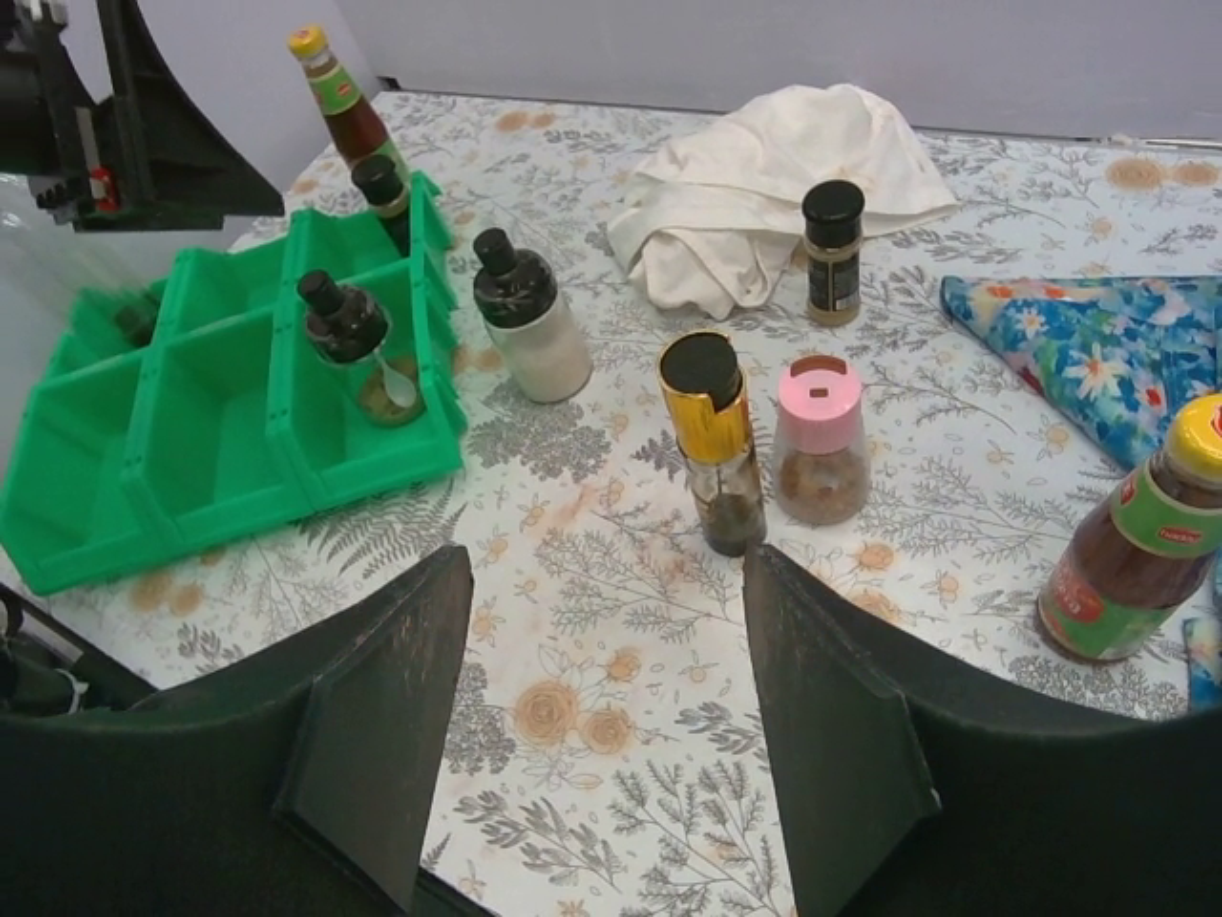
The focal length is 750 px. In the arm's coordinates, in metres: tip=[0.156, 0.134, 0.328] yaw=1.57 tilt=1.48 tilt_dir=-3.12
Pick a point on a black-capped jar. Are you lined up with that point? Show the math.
Black-capped jar: pixel (833, 205)
Where the gripper would land, going straight down: (755, 824)
Error right in the image ≈ 0.100 m
Error up in the image ≈ 0.357 m
Image right, in the arm's axes = (cos(yaw), sin(yaw)) = (cos(1.57), sin(1.57)) = (0.001, 1.000)
Image up, in the arm's axes = (-sin(yaw), cos(yaw)) = (-1.000, 0.001)
Move = error right × image right + error up × image up = 0.100 × (0.001, 1.000) + 0.357 × (-1.000, 0.001) = (-0.357, 0.100) m
New position = tip + move = (0.156, 0.134) + (-0.357, 0.100) = (-0.201, 0.234) m
Length of the move = √((-0.357)² + 0.100²) = 0.371 m
Lined up (within 0.02 m)? 0.371 ≥ 0.02, so no
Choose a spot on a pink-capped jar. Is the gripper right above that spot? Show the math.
Pink-capped jar: pixel (821, 459)
Where the gripper would land, going straight down: (755, 824)
Error right in the image ≈ 0.064 m
Error up in the image ≈ 0.181 m
Image right, in the arm's axes = (cos(yaw), sin(yaw)) = (cos(1.57), sin(1.57)) = (0.001, 1.000)
Image up, in the arm's axes = (-sin(yaw), cos(yaw)) = (-1.000, 0.001)
Move = error right × image right + error up × image up = 0.064 × (0.001, 1.000) + 0.181 × (-1.000, 0.001) = (-0.181, 0.064) m
New position = tip + move = (0.156, 0.134) + (-0.181, 0.064) = (-0.025, 0.198) m
Length of the move = √((-0.181)² + 0.064²) = 0.192 m
Lined up (within 0.02 m)? 0.192 ≥ 0.02, so no
